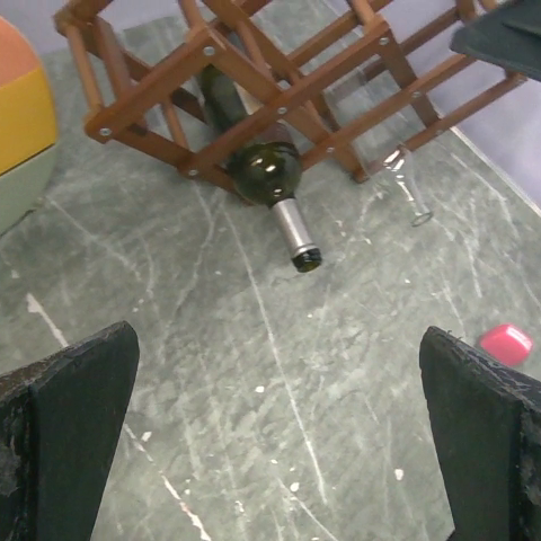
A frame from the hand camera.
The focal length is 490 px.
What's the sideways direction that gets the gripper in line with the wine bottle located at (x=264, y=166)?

left

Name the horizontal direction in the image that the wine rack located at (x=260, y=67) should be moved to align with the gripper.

right

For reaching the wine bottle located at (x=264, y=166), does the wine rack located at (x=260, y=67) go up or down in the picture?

down

